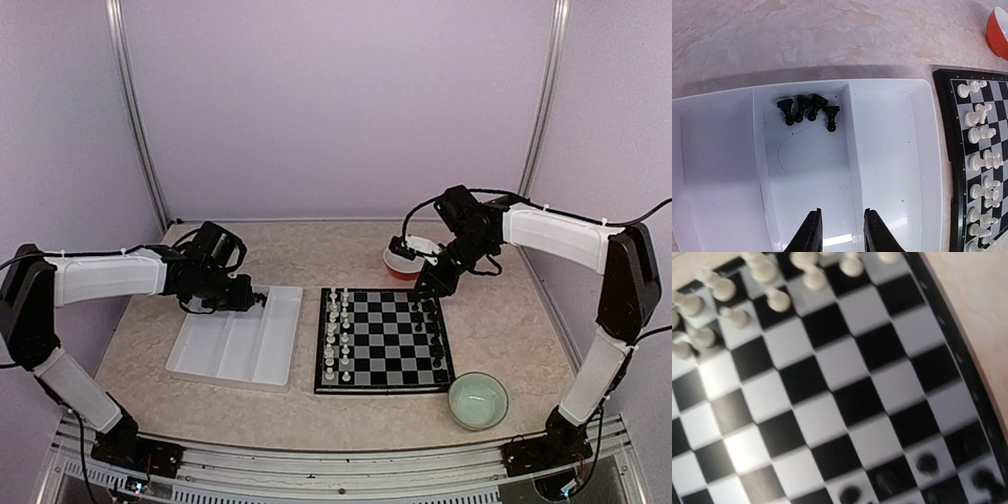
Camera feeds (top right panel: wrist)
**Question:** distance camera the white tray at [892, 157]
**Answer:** 18.5 centimetres

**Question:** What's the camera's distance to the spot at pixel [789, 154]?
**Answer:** 16.8 centimetres

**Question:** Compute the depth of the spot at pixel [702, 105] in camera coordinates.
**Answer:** 15.6 centimetres

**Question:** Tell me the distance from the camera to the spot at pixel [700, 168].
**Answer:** 14.8 centimetres

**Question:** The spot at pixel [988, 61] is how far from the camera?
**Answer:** 24.5 centimetres

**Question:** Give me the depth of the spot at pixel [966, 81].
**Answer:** 20.3 centimetres

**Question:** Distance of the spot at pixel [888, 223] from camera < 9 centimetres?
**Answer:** No

